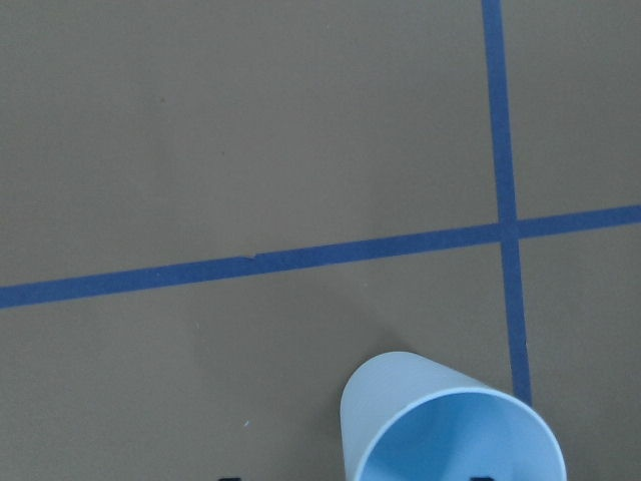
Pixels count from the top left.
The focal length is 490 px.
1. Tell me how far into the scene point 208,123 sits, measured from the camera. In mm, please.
231 mm
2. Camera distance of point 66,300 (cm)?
22.5 cm
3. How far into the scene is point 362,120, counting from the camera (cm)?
24.2 cm
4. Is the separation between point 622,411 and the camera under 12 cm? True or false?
False
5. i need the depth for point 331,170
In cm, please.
24.1 cm
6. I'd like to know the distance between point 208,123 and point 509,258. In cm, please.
16.4 cm
